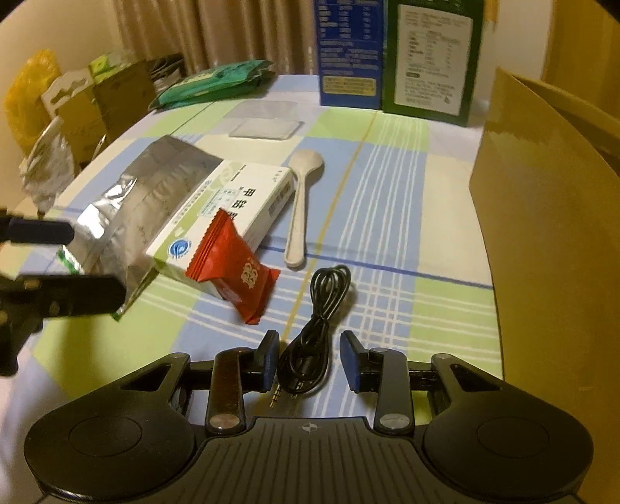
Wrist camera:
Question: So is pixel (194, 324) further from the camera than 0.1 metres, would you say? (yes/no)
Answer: Yes.

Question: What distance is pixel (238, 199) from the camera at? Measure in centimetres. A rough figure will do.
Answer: Approx. 22 centimetres.

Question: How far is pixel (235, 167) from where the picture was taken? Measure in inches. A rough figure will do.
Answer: Approx. 10 inches.

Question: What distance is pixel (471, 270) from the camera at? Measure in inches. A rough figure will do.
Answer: Approx. 8 inches.

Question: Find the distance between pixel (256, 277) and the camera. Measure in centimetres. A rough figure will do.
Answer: Approx. 18 centimetres.

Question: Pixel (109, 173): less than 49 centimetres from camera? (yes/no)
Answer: Yes.

